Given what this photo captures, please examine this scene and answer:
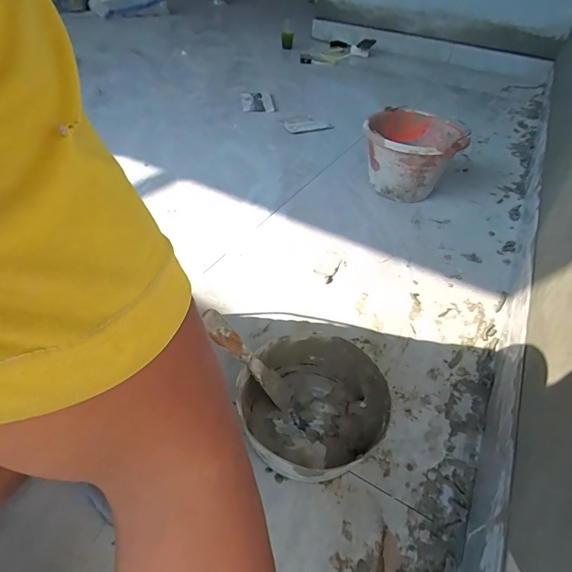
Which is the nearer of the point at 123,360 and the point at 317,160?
the point at 123,360

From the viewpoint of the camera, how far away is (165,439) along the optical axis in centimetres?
13.4

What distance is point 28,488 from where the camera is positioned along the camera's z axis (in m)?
0.41

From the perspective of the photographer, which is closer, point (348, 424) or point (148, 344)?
point (148, 344)

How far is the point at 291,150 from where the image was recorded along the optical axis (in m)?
1.15

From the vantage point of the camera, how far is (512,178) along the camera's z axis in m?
1.10

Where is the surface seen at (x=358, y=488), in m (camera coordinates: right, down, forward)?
(0.087, 0.243, 0.443)

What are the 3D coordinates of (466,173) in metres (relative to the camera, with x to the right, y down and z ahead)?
(0.543, -0.339, 1.112)

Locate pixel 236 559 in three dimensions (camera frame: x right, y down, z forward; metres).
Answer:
(-0.019, 0.106, 0.143)

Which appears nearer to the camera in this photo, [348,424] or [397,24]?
[348,424]

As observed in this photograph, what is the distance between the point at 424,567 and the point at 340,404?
7.69 inches

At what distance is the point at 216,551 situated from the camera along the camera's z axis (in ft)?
0.46

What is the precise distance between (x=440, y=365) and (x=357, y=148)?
0.81 metres

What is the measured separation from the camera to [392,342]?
2.000 ft

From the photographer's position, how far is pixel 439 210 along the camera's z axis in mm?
928

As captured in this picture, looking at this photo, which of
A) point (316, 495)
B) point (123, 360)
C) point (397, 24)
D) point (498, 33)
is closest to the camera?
point (123, 360)

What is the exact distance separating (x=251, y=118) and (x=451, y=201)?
807 millimetres

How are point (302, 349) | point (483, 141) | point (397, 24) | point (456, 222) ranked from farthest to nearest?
1. point (397, 24)
2. point (483, 141)
3. point (456, 222)
4. point (302, 349)

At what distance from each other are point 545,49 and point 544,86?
0.18 metres

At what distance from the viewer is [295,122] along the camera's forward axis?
129.1cm

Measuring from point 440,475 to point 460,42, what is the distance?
96.87 inches

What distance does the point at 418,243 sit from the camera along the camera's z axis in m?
0.83

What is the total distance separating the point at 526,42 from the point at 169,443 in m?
2.54
